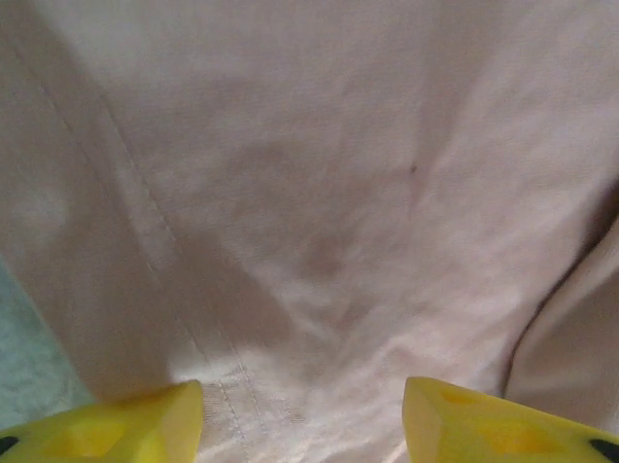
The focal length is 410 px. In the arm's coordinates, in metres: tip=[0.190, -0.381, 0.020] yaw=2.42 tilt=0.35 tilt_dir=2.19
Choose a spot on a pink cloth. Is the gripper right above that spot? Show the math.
Pink cloth: at (300, 206)
Spot straight below the gripper: (290, 378)
Offset right in the image ≈ 0.002 m
Offset up in the image ≈ 0.046 m
Image right, in the arm's axes = (cos(yaw), sin(yaw)) = (cos(2.42), sin(2.42)) = (-0.751, 0.661)
Image up, in the arm's axes = (-sin(yaw), cos(yaw)) = (-0.661, -0.751)
Move = offset right × image right + offset up × image up = 0.002 × (-0.751, 0.661) + 0.046 × (-0.661, -0.751) = (-0.032, -0.033) m
Target = tip + move = (0.190, -0.381) + (-0.032, -0.033) = (0.158, -0.414) m
Distance to move = √((-0.032)² + (-0.033)²) = 0.046 m
Lined up (within 0.02 m)? 0.046 ≥ 0.02, so no
